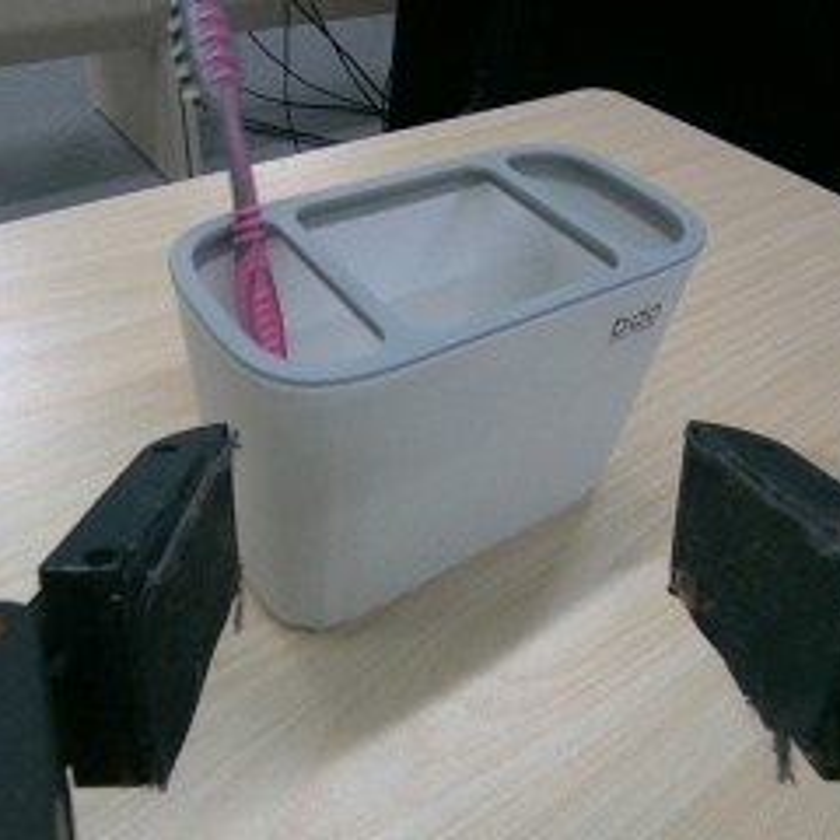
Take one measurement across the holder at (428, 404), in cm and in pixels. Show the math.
Real size: about 13.0 cm
Edge pixels: (409, 170), (514, 536)
Apparent size = sqrt((514 - 409)^2 + (536 - 170)^2) = 381 px
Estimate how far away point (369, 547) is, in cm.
22.3
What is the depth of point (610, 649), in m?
0.25
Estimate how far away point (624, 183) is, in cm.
24.7
